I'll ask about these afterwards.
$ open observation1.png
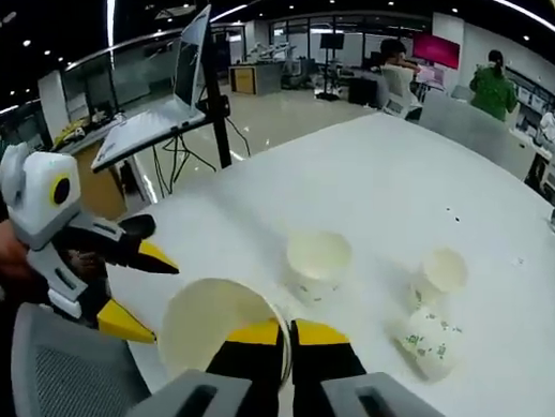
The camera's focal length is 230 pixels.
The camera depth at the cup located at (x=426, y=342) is 16.7cm.
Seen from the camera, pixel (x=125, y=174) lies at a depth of 166.1cm.
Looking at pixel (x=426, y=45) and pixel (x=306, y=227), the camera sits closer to pixel (x=306, y=227).
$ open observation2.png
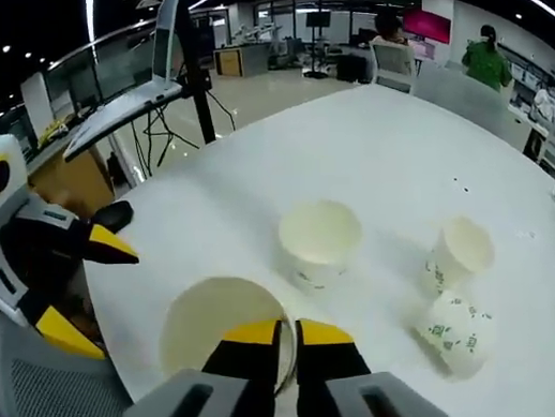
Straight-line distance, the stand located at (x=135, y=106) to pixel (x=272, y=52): 493.6cm.
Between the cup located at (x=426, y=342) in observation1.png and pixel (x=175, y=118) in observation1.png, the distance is 58.5cm.
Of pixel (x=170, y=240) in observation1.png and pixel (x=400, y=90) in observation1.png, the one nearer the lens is pixel (x=170, y=240) in observation1.png.
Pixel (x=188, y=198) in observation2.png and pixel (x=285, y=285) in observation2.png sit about 22.2cm from each other.
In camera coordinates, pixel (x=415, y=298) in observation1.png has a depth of 23.2cm.
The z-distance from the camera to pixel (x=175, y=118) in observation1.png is 43.7cm.
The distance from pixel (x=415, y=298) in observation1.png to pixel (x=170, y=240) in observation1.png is 40.0cm.
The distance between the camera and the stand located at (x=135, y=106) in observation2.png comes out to 32.5cm.
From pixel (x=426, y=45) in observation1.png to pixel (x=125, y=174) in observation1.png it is 333.0cm.
